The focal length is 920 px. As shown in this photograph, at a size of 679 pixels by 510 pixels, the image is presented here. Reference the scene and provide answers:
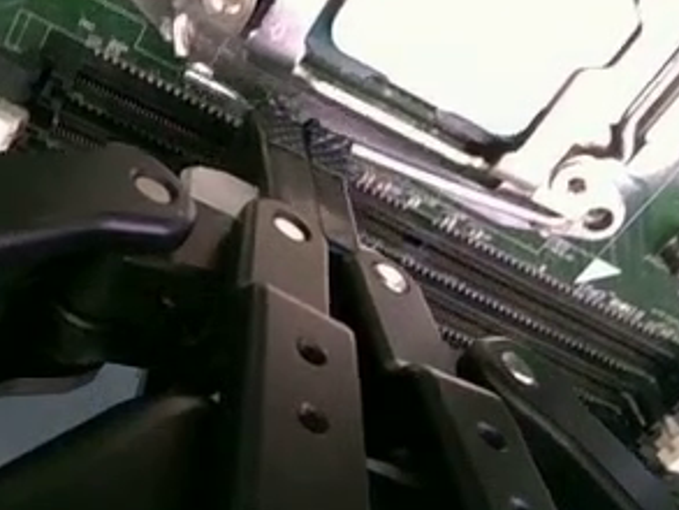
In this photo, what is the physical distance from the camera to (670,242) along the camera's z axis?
183 mm

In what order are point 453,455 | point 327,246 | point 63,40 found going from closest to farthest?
point 453,455 → point 327,246 → point 63,40

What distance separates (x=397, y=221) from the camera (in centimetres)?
17.2

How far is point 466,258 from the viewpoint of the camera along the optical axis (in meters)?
0.178

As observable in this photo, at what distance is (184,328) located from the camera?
0.111 meters

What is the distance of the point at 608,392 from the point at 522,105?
0.071 metres

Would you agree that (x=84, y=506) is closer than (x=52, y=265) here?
Yes

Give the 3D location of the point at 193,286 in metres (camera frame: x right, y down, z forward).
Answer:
(-0.018, 0.004, 0.109)

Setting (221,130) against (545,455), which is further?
(221,130)

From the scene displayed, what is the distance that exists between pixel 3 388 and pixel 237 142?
2.69 inches

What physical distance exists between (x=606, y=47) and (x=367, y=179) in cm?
4.5

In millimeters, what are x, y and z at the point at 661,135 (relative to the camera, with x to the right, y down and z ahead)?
(55, -21, 167)

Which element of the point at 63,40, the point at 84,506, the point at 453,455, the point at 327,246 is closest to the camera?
the point at 84,506

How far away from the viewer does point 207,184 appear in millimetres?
128

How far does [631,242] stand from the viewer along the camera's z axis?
0.183 m

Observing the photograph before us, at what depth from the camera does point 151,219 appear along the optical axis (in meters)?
0.105

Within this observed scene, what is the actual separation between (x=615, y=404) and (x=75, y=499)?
15.0 centimetres

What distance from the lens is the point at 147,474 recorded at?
0.251 feet

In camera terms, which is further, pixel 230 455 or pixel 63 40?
pixel 63 40

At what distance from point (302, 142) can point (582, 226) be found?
0.195ft

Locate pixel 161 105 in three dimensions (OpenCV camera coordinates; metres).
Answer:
(-0.030, -0.025, 0.153)

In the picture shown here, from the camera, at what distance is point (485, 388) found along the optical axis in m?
0.116

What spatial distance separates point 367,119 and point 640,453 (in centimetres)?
9.4
